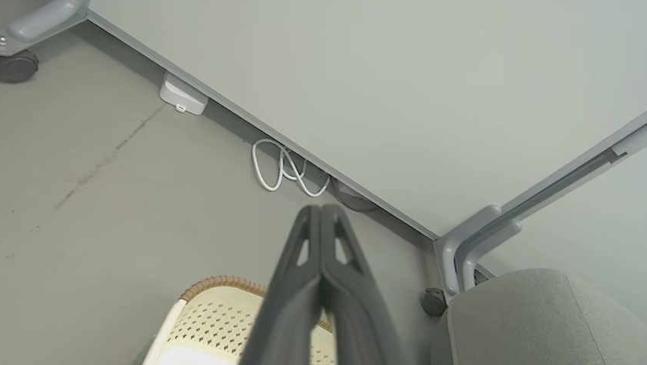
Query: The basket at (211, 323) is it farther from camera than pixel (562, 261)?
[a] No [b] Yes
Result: [a]
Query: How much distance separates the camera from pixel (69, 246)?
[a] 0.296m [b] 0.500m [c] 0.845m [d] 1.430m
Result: [b]
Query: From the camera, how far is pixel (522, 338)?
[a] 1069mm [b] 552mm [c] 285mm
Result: [b]
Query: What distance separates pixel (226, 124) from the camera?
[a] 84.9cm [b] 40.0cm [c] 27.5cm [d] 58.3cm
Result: [a]
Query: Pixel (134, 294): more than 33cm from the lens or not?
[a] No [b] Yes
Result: [b]
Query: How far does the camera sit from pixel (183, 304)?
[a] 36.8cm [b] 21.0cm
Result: [a]
